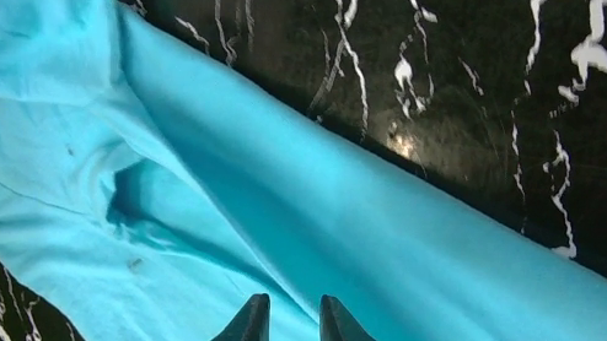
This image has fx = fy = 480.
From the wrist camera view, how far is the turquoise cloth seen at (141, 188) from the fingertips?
Something like 143 millimetres.
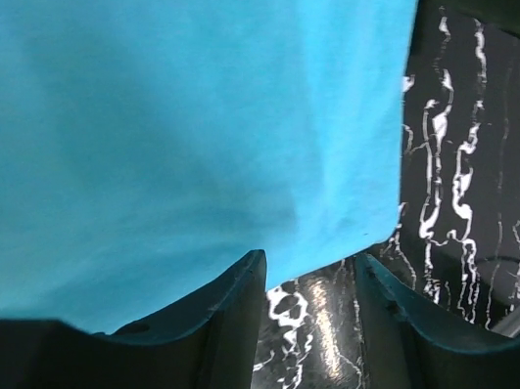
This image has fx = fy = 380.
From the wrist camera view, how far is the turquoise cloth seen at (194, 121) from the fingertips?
Something like 69 millimetres.
